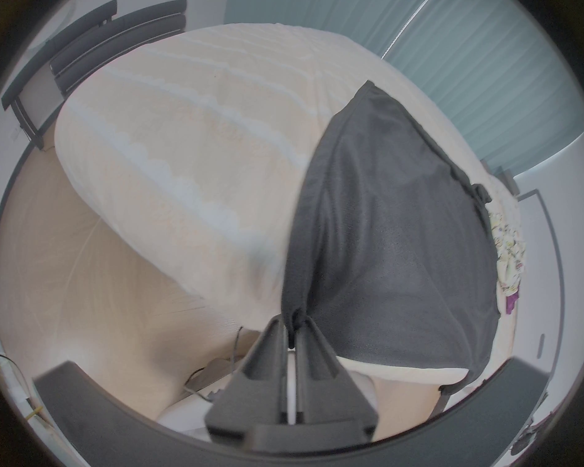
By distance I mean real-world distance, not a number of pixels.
Operator: Straight-line distance, point [221, 92] to point [196, 137]? Roughly is fine. Answer in a sentence.
Robot: A straight line from point [221, 92] to point [196, 137] would be 67 millimeters long.
Operator: Point [398, 138] is how far from the camera? Roughly is fine. Answer in a sentence.
Robot: From the lens, point [398, 138] is about 179 millimeters away.
Operator: what is distance of point [222, 256] to the camera
Roughly is fine. Answer in a sentence.
Robot: In this image, the depth of point [222, 256] is roughly 88 millimeters.
Operator: Which is closer to the camera if you compare point [267, 97] and point [349, 92]? Answer in a sentence.
Robot: Comparing point [267, 97] with point [349, 92], the nearer to the camera is point [267, 97].
Operator: Report the depth value at point [221, 92]. Roughly is fine. Answer in a sentence.
Robot: Along the camera's viewing axis, point [221, 92] is 114 millimeters out.
Operator: How far is point [382, 151] from me, looking through this camera? Roughly is fine. Answer in a sentence.
Robot: From where the picture was taken, point [382, 151] is about 155 millimeters away.
Operator: So how far away from us is point [196, 137] in this picture? Roughly is fine. Answer in a sentence.
Robot: Point [196, 137] appears at a camera distance of 95 millimeters.
Operator: How far is point [382, 151] located from point [222, 256]? Roughly is fine. Answer in a sentence.
Robot: Going straight from point [382, 151] to point [222, 256] covers 188 millimeters.
